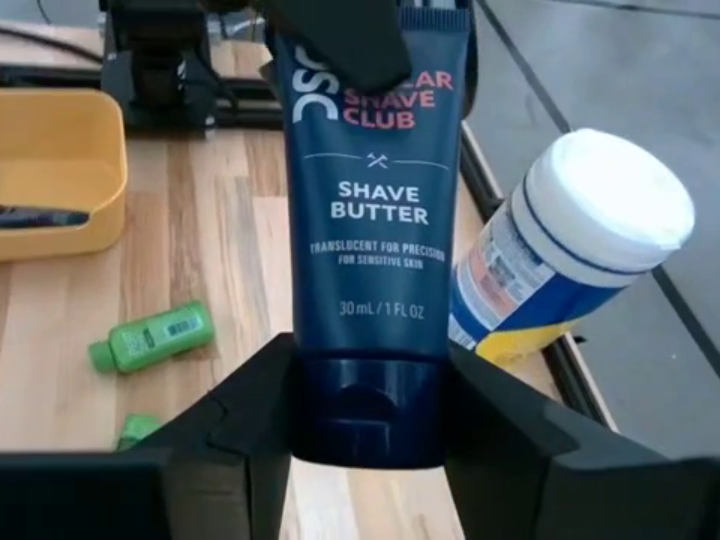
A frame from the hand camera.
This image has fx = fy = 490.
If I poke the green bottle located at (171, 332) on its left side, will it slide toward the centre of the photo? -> yes
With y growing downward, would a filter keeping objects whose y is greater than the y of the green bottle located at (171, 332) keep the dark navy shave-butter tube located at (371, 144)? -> no
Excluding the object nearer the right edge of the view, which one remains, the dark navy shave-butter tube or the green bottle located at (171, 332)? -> the green bottle
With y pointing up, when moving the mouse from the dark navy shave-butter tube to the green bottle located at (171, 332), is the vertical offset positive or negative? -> negative
